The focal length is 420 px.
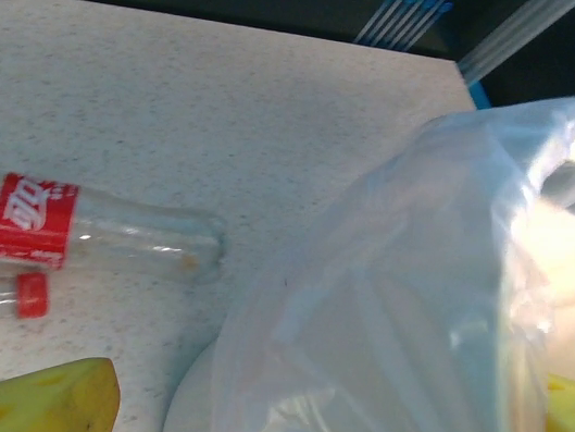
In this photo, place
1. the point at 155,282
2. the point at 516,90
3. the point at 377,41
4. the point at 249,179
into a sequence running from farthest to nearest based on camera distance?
the point at 516,90 → the point at 377,41 → the point at 249,179 → the point at 155,282

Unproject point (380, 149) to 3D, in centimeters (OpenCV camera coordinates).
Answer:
(12.4, -8.8, 56.6)

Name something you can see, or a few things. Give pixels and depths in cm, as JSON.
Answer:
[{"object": "bottle", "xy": [82, 230], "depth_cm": 28.9}]

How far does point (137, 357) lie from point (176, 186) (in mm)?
157

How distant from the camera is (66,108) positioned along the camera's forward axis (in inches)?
14.87

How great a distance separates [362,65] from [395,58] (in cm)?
8.4

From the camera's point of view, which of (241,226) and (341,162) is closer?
(241,226)

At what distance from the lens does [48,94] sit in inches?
14.76

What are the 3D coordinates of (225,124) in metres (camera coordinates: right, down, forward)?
(-0.067, -0.098, 0.457)

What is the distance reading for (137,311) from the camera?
0.34 meters

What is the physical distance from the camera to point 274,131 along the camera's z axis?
0.49 m

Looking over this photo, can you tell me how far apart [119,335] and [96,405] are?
0.860ft

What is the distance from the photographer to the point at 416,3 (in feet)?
2.00

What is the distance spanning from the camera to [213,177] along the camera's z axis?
16.61 inches

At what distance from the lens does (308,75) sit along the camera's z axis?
21.84 inches

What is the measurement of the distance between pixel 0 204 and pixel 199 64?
27.5cm

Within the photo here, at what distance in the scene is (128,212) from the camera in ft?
1.03

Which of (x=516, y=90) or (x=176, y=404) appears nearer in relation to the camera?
(x=176, y=404)
